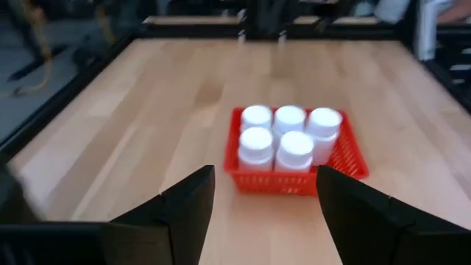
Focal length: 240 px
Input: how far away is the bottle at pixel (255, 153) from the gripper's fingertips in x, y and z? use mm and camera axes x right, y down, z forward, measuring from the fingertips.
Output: (8, 0, 136)
